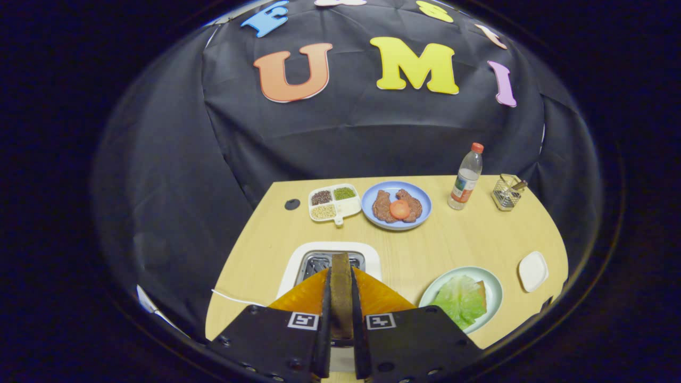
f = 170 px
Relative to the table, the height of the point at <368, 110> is 0.297 m.
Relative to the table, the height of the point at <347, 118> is 0.264 m.
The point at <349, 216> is 0.000 m above the table.
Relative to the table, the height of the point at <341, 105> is 0.329 m.
